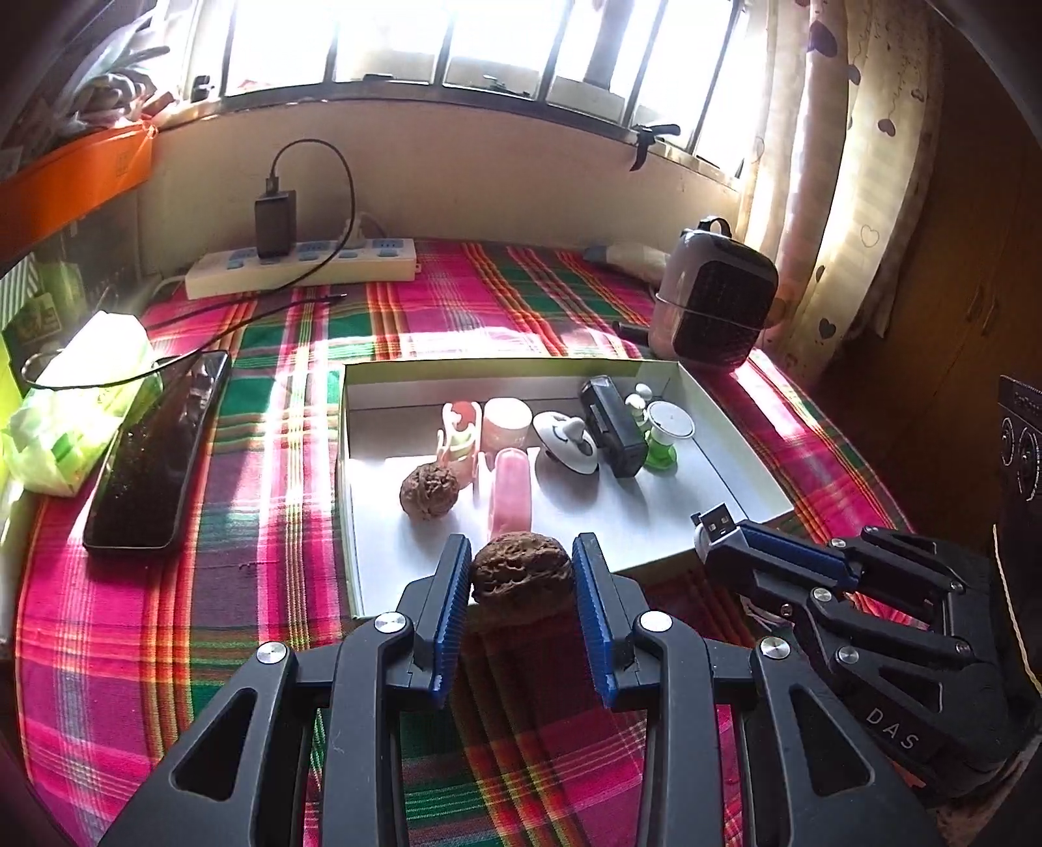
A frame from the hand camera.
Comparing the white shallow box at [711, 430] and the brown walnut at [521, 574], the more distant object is the white shallow box.
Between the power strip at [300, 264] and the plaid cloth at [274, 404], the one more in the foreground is the plaid cloth.
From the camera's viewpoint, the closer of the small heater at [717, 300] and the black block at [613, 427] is the black block.
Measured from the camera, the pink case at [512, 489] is 18.5cm away.
